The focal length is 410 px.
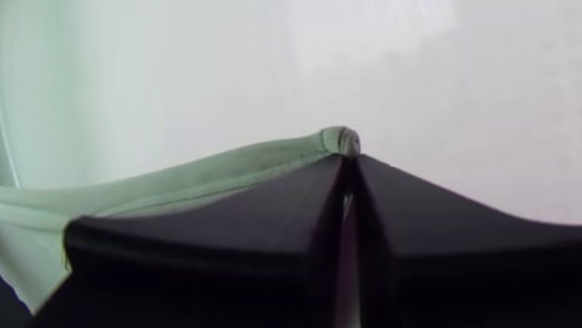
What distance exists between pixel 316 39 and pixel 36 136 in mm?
795

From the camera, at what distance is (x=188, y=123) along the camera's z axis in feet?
2.071

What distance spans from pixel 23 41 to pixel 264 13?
72.8cm

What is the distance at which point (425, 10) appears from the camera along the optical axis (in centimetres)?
42.9

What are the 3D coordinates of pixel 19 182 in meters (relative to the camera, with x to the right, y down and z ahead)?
(-0.797, 0.111, 1.015)

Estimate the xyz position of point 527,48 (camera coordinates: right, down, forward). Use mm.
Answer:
(267, -120, 391)

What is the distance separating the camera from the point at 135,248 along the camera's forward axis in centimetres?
4.4

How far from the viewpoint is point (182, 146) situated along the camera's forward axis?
2.137 ft

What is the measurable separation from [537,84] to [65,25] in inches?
33.52

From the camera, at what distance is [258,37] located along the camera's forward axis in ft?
1.751

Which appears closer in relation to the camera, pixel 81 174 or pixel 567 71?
pixel 567 71

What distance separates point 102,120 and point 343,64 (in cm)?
49.8

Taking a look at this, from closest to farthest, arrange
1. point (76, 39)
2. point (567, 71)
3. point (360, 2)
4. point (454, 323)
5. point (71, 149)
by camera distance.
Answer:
point (454, 323)
point (567, 71)
point (360, 2)
point (76, 39)
point (71, 149)

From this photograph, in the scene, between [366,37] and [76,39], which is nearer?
[366,37]

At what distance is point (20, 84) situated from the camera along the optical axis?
0.886 meters

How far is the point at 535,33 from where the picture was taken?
0.383 meters

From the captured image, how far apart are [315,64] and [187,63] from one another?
8.42 inches

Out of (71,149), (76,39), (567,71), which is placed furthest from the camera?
(71,149)

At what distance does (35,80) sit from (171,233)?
1013 millimetres

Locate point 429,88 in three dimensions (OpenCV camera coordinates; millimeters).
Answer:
(162, -86, 456)

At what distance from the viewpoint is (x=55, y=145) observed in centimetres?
85.1

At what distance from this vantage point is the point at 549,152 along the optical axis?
41.4cm

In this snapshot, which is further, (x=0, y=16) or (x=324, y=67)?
(x=0, y=16)
